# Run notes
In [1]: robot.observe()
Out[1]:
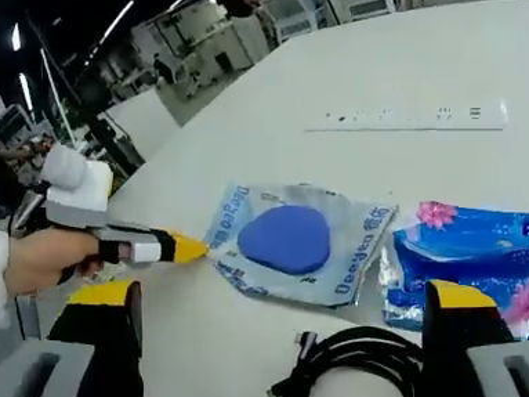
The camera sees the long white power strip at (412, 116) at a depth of 33.8cm.
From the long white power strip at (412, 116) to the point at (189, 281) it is 34.7cm.
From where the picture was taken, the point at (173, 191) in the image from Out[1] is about 51.8cm away.
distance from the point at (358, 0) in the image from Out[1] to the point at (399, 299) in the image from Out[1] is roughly 265.3cm
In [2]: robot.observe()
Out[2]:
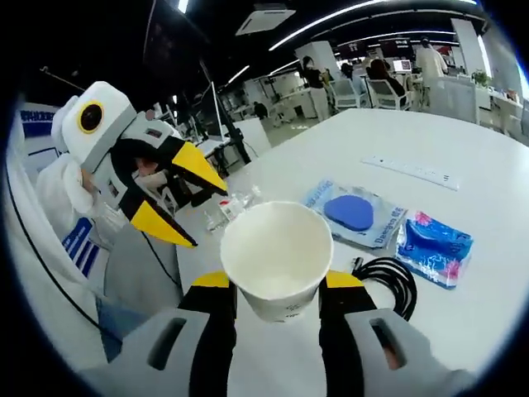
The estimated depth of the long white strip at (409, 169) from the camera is 34.0cm.
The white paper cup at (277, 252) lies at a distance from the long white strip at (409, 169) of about 43.8cm.
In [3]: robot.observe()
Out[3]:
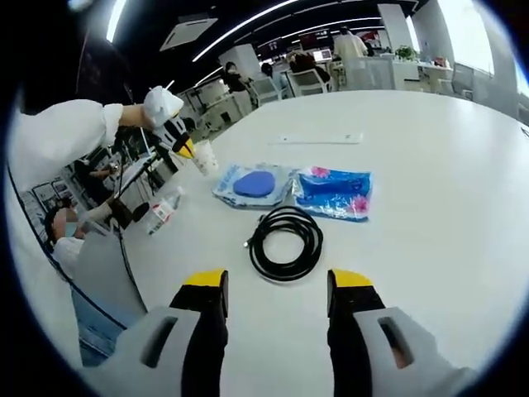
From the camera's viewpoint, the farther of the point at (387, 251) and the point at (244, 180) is the point at (244, 180).
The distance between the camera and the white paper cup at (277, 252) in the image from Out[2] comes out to 8.1cm.
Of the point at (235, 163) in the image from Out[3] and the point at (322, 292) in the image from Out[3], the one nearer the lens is the point at (322, 292) in the image from Out[3].
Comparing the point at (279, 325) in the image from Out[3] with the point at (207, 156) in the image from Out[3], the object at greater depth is the point at (207, 156) in the image from Out[3].
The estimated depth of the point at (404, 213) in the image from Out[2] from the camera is 23.9cm.
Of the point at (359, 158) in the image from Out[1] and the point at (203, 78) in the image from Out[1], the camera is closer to the point at (359, 158) in the image from Out[1].
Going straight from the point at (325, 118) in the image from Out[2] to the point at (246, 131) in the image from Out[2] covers 226.7cm.
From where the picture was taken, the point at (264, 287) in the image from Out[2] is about 6.9cm away.
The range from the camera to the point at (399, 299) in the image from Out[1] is 19.0cm.
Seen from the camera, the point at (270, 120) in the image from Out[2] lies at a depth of 463.4cm.
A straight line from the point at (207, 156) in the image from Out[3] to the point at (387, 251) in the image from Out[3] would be 43.0cm long.
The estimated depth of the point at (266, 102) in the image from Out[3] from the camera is 284.2cm.
